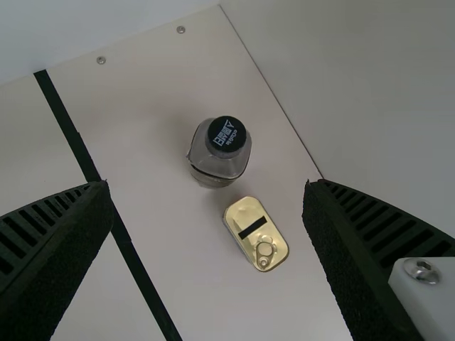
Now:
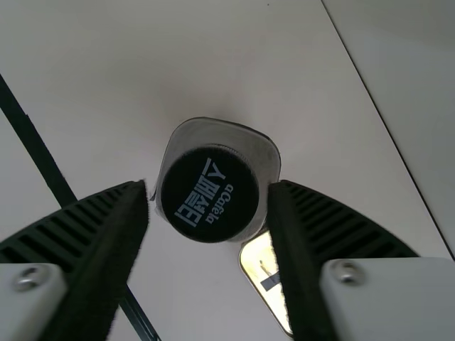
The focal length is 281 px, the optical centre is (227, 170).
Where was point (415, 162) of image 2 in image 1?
[323, 167]
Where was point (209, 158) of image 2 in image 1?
[227, 119]
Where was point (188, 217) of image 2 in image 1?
[218, 142]
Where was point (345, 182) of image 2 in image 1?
[286, 181]
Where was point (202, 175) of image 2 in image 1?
[224, 126]
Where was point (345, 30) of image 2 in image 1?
[279, 96]
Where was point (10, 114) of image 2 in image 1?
[66, 132]
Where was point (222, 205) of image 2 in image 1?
[232, 137]
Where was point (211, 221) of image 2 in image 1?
[228, 144]
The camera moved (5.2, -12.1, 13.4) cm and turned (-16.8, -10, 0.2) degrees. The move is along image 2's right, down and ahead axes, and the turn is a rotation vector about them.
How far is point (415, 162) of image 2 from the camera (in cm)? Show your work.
Match in image 1: (323, 167)
Lens distortion: small
With the camera's turn undone = (323, 167) rotated by (16.8, 10, -0.2) degrees = (389, 77)
Shift in y = 77 - 162 = -85 px
Pixels from centre = 77 - 170 = -93 px
Depth = (focal length · move down - pixels from centre · move ahead) / shift = (281 · (-12.1) - (-93) · 13.4) / (-85) = (-3400.1 - (-1246.2)) / (-85) = -2153.9 / (-85) = 25.3 cm
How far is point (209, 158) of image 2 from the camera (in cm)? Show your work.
Match in image 1: (227, 119)
Lens distortion: small
With the camera's turn undone = (227, 119) rotated by (16.8, 10, -0.2) degrees = (279, 24)
Shift in y = 24 - 158 = -134 px
Pixels from centre = 24 - 170 = -146 px
Depth = (focal length · move down - pixels from centre · move ahead) / shift = (281 · (-12.1) - (-146) · 13.4) / (-134) = (-3400.1 - (-1956.4)) / (-134) = -1443.7 / (-134) = 10.8 cm
